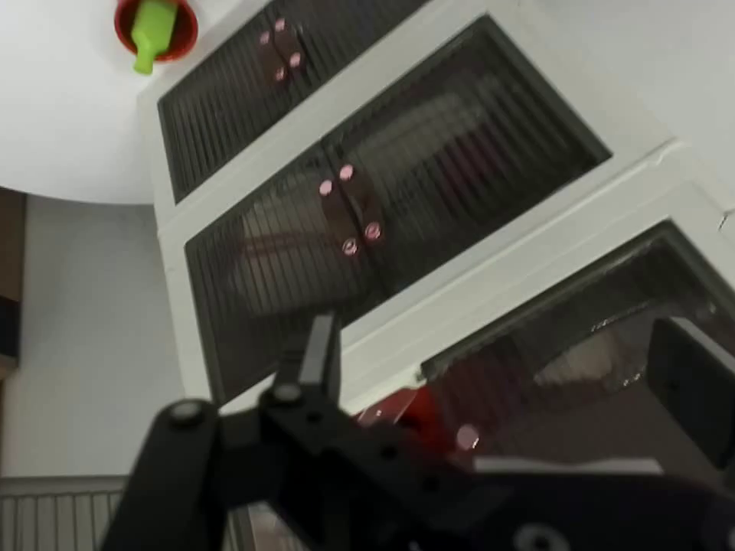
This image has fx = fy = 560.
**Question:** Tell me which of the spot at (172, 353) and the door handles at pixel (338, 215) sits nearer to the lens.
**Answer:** The door handles at pixel (338, 215)

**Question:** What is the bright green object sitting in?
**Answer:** A small red round container

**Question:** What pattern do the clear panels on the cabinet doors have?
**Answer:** Parallel ridges or stripes

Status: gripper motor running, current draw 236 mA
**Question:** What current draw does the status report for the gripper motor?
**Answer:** 236 mA

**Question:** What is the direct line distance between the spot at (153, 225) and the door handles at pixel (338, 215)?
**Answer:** 86.9 cm

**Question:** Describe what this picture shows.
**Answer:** A tilted view of a white cabinet with see-through ribbed doors, a green item in a red container on a white surface nearby, and dark gripper parts in the foreground.

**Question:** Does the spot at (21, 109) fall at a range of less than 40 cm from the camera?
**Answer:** No

